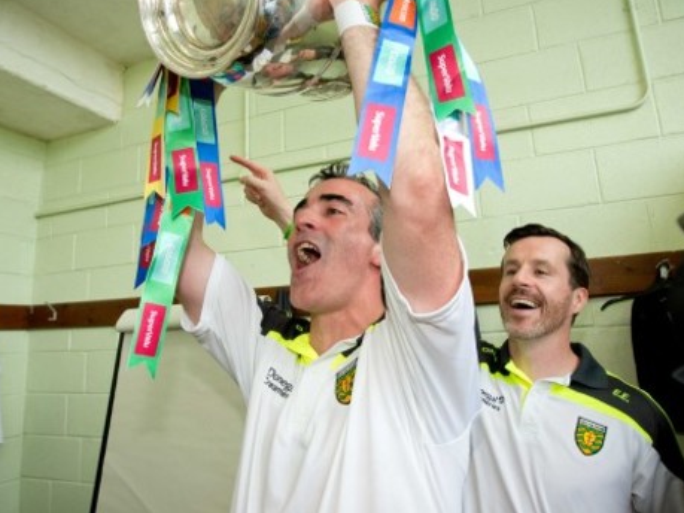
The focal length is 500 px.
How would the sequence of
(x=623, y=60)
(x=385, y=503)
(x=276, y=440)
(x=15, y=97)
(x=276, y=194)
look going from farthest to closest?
(x=15, y=97) → (x=623, y=60) → (x=276, y=194) → (x=276, y=440) → (x=385, y=503)

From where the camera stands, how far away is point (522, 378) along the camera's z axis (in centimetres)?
146

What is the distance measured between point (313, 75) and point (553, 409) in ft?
3.53

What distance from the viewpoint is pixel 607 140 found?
182 centimetres

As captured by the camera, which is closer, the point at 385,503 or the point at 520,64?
the point at 385,503

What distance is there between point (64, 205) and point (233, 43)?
2630 millimetres

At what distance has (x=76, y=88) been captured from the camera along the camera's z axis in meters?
2.65

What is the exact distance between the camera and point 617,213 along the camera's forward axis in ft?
5.86

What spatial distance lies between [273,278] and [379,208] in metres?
1.02

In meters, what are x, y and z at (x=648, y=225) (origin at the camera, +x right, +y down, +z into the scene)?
(1.02, -0.11, 1.75)

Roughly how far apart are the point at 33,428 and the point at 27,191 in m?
1.42

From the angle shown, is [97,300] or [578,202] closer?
[578,202]

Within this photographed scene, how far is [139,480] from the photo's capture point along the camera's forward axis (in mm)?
1936

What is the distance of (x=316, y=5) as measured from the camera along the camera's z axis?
815mm

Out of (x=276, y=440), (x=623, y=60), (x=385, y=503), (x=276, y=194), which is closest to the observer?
(x=385, y=503)

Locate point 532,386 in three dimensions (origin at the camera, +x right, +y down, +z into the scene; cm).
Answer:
(52, 35, 144)

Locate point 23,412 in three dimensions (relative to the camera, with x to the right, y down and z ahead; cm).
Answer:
(-187, 91, 286)

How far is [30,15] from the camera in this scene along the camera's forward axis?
95.3 inches

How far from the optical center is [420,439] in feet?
2.97

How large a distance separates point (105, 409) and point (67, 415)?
0.94ft

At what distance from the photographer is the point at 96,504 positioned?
1975 mm

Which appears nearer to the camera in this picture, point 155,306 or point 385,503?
point 385,503

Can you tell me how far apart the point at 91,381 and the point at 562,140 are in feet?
8.38
